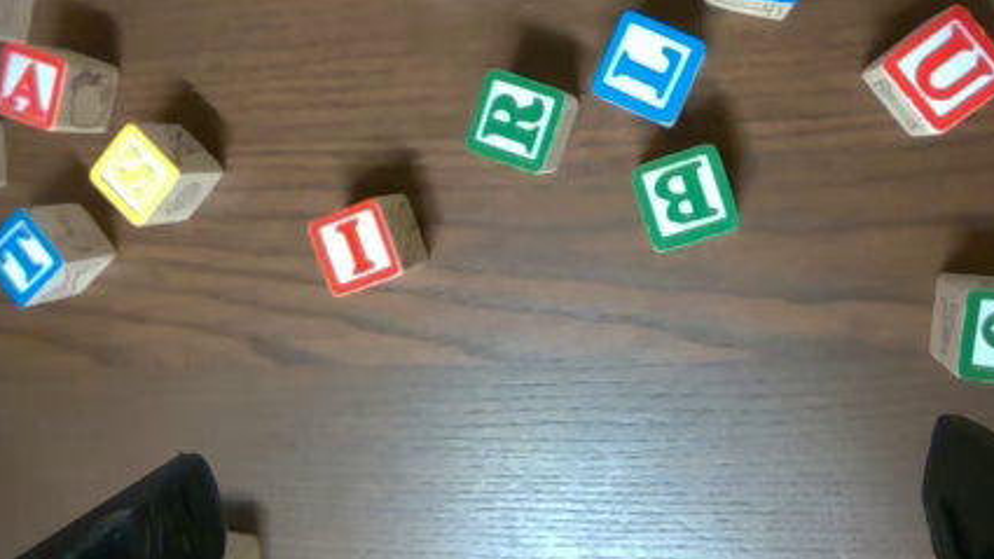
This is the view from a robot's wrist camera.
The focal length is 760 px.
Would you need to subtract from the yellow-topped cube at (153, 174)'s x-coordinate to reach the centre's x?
no
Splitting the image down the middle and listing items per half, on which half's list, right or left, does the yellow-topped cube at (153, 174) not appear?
right
